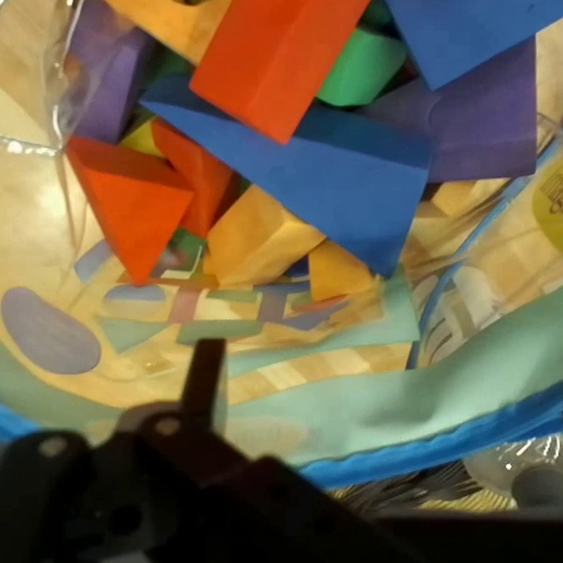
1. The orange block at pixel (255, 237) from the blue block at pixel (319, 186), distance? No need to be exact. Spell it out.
Six centimetres
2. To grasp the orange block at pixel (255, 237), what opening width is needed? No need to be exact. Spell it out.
Five centimetres
